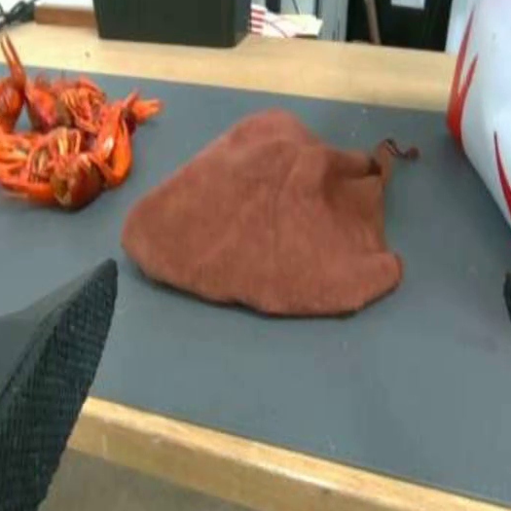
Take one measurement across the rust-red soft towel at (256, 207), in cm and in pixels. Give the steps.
Actual size ≈ 14.6 cm
Edge pixels: (159, 185), (384, 236)
Apparent size = sqrt((384 - 159)^2 + (236 - 185)^2) = 231 px
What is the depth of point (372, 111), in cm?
51.6
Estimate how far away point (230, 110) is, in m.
0.507
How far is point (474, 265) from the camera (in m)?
0.301
